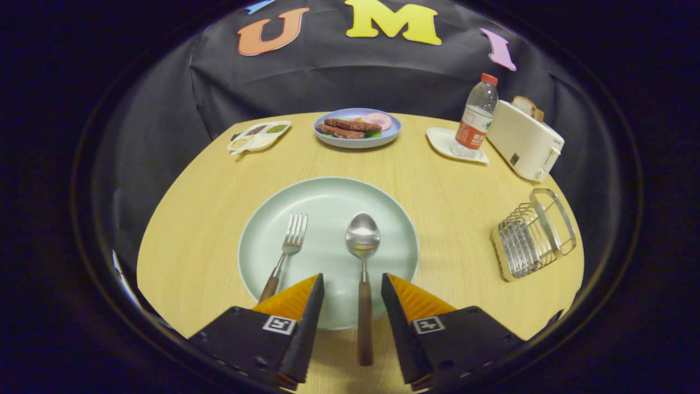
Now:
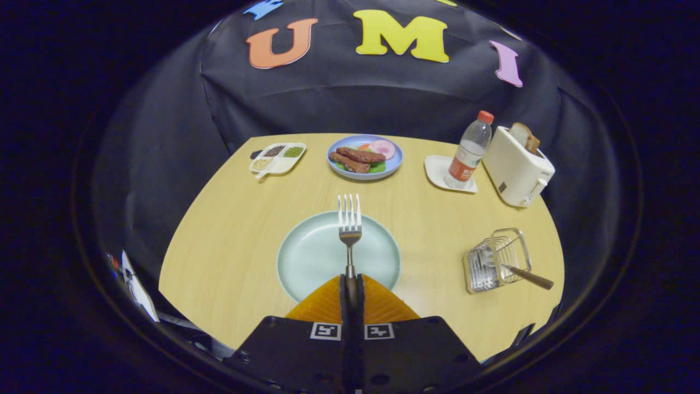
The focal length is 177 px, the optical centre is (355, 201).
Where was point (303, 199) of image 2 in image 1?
[284, 172]
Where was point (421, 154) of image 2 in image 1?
[421, 126]
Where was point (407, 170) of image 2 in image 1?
[407, 139]
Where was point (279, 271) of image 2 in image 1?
[244, 260]
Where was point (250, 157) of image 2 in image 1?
[230, 139]
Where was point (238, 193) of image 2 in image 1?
[213, 173]
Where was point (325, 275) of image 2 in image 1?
[308, 265]
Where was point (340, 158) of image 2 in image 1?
[329, 129]
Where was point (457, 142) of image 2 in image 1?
[455, 123]
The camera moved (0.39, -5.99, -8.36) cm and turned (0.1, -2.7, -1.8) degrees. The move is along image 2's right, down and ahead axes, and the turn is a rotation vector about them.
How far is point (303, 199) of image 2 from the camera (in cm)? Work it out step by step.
Match in image 1: (284, 172)
Lens distortion: too large to triangulate
Depth by eye: about 39.3 cm
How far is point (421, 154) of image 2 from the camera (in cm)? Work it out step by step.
Match in image 1: (421, 126)
Lens distortion: too large to triangulate
Depth by eye: about 50.7 cm
